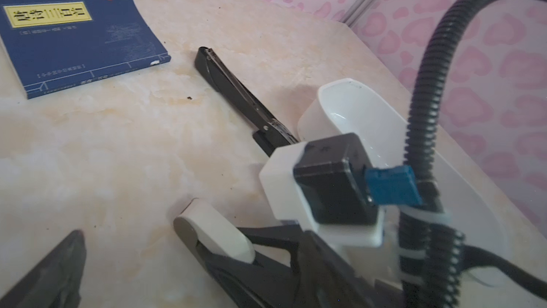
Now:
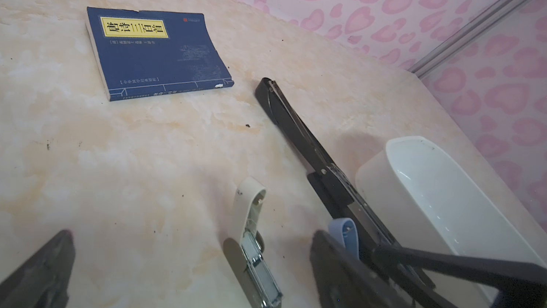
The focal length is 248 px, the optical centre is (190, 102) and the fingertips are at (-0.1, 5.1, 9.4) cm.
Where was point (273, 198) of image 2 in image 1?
[221, 163]
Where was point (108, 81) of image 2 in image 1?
[22, 77]
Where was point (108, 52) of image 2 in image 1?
[19, 44]
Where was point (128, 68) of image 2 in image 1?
[46, 59]
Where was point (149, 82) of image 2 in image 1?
[73, 71]
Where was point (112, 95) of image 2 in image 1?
[29, 91]
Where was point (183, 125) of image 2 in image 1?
[119, 110]
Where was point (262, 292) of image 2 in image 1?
[216, 254]
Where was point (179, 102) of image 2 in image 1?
[112, 86]
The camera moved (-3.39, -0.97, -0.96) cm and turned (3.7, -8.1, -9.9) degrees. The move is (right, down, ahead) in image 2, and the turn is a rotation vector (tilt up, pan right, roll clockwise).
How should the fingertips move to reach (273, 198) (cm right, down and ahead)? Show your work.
In image 1: (221, 163)
Lens distortion: small
Without the rotation = (221, 163) rotated by (-3.7, 8.1, 9.9) degrees = (245, 190)
Disparity in x = 245 - 273 = -28 px
Pixels from centre = 245 - 190 = 55 px
Depth = (focal length × move right - pixels from centre × move ahead) / disparity = (248 × (-3.39) - 55 × (-0.96)) / (-28) = (-840.72 - (-52.8)) / (-28) = -787.92 / (-28) = 28.1 cm
Right of the camera ≈ 9.5 cm
Down from the camera ≈ 10.2 cm
Offset = (right, down, depth) - fingertips = (9.5, 10.2, 28.1) - (-0.1, 5.1, 9.4) = (9.6, 5.1, 18.7) cm
If I closed now, would that point be between the fingertips? no
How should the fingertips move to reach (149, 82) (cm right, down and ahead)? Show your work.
In image 1: (73, 71)
Lens distortion: small
Without the rotation = (73, 71) rotated by (-3.7, 8.1, 9.9) degrees = (119, 73)
Disparity in x = 119 - 149 = -30 px
Pixels from centre = 119 - 190 = -71 px
Depth = (focal length × move right - pixels from centre × move ahead) / disparity = (248 × (-3.39) - (-71) × (-0.96)) / (-30) = (-840.72 - 68.16) / (-30) = -908.88 / (-30) = 30.3 cm
Right of the camera ≈ -4.9 cm
Down from the camera ≈ -2.3 cm
Offset = (right, down, depth) - fingertips = (-4.9, -2.3, 30.3) - (-0.1, 5.1, 9.4) = (-4.8, -7.4, 20.9) cm
If I closed now, would that point be between the fingertips? no
